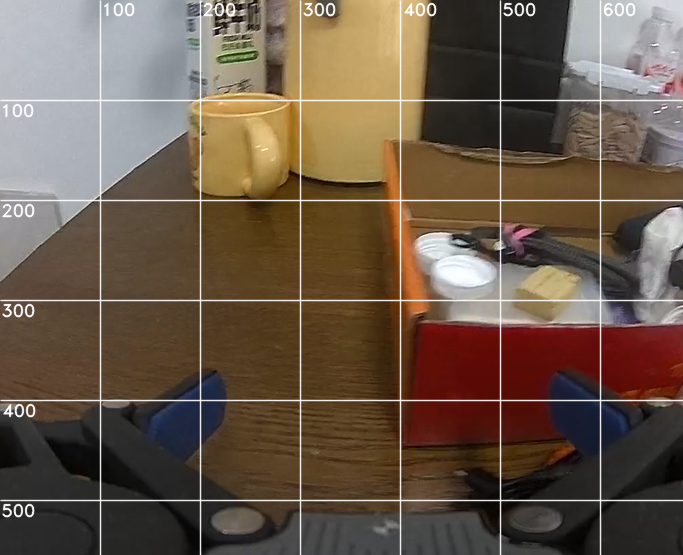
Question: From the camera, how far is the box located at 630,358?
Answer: About 18.0 cm

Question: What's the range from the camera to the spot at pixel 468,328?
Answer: About 17.4 cm

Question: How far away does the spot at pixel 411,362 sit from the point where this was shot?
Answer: About 18.6 cm

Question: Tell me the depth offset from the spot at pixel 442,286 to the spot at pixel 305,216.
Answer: About 17.6 cm

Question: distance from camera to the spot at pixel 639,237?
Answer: About 34.4 cm

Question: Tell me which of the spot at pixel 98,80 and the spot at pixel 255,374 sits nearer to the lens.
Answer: The spot at pixel 255,374

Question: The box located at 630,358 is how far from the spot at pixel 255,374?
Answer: About 17.8 cm

